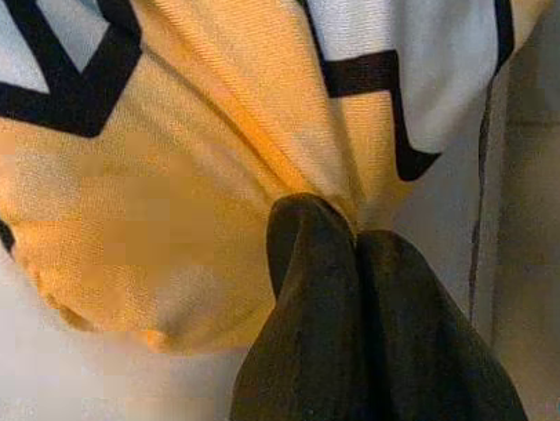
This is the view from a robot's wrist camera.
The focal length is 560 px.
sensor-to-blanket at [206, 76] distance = 4 in
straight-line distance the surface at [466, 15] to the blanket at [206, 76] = 2 in
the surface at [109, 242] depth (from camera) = 4 in
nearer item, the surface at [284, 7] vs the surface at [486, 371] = The surface at [486, 371]
